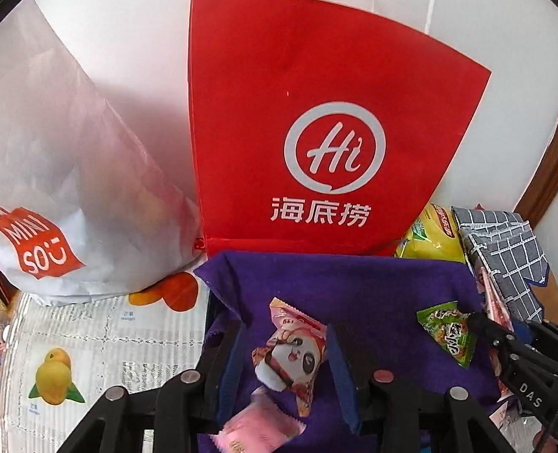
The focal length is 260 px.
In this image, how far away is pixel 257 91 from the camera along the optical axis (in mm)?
159

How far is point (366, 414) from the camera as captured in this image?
0.186ft

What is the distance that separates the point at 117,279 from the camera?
211 millimetres

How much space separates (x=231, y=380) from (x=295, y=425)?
142mm

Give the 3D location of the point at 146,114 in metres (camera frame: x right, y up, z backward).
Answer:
(-0.154, 0.137, -0.256)

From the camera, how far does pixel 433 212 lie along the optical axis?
1.121ft

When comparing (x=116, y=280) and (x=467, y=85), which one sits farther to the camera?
(x=116, y=280)

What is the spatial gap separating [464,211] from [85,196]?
1.560 ft

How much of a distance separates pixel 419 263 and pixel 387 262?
0.048m

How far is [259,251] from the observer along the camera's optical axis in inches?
10.49

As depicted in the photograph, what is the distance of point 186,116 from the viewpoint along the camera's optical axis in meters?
0.268

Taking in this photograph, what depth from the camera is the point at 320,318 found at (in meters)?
0.249

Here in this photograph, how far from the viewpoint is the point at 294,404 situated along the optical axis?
7.14 inches

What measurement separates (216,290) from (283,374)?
10.1 centimetres

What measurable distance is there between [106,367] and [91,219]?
14.4cm

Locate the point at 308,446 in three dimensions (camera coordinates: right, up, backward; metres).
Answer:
(0.023, -0.176, -0.152)

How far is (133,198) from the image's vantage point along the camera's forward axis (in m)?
0.193

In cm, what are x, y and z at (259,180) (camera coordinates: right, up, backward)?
(-1.6, 3.9, -21.2)

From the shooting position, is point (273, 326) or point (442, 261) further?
point (442, 261)

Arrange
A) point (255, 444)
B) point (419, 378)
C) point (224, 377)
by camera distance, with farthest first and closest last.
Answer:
point (419, 378) > point (255, 444) > point (224, 377)

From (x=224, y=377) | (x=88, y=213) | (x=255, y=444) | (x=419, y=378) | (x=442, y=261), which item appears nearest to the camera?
(x=224, y=377)

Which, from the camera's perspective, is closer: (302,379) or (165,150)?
(302,379)

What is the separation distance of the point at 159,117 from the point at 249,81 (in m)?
0.164
